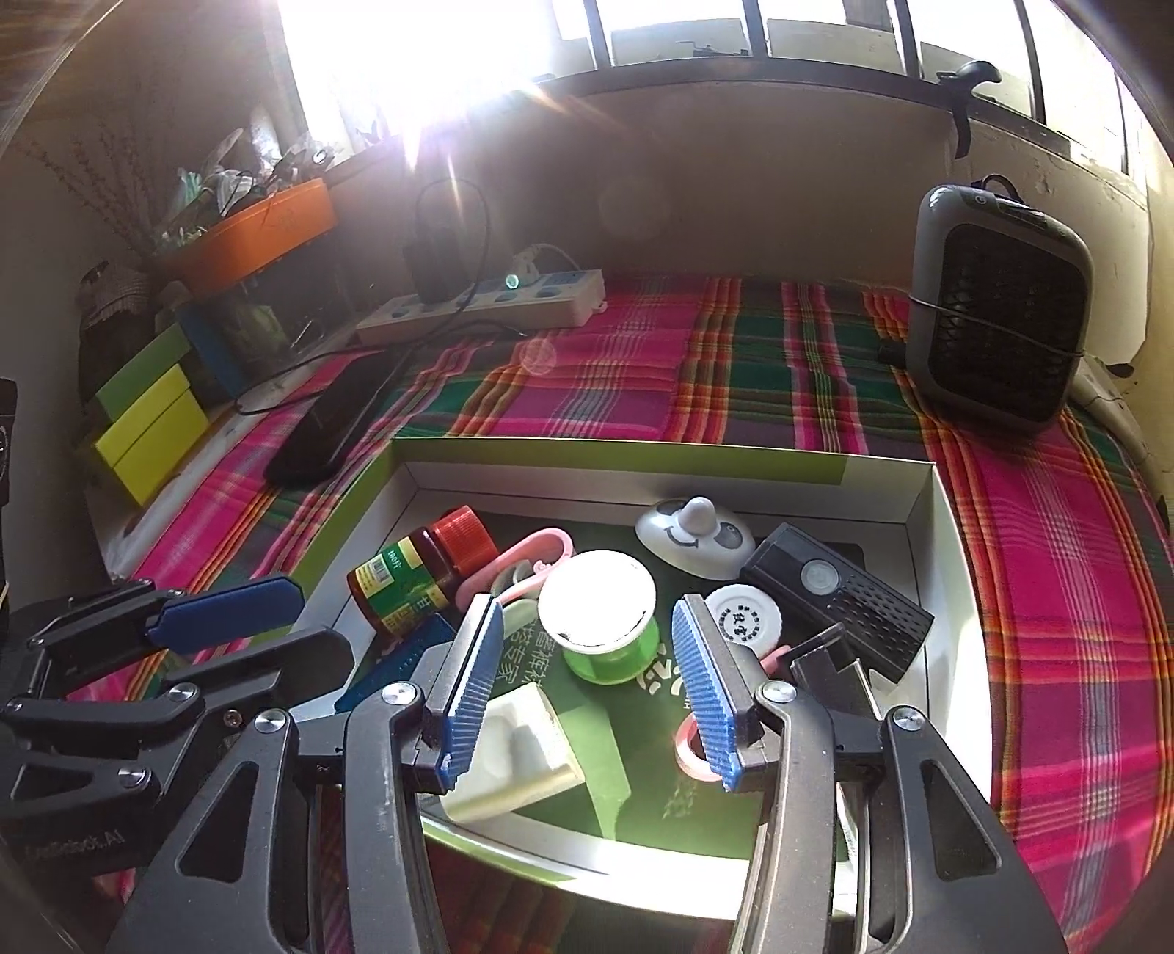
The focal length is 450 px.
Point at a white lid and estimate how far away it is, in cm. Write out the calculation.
Position in the image: (596, 601)
Endpoints: (538, 602), (654, 602)
Size in the image = 654 - 538 = 116 px
Real size ≈ 3.4 cm
Distance from the camera = focal length × real size / size in the image = 450 × 3.4 / 116 = 13.2 cm
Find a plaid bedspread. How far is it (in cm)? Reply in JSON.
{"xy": [687, 359], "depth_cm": 27.3}
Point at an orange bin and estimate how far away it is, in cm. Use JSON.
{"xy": [250, 240], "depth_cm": 33.5}
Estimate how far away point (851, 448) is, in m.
0.193
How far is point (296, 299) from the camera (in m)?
0.447
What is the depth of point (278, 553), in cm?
21.7
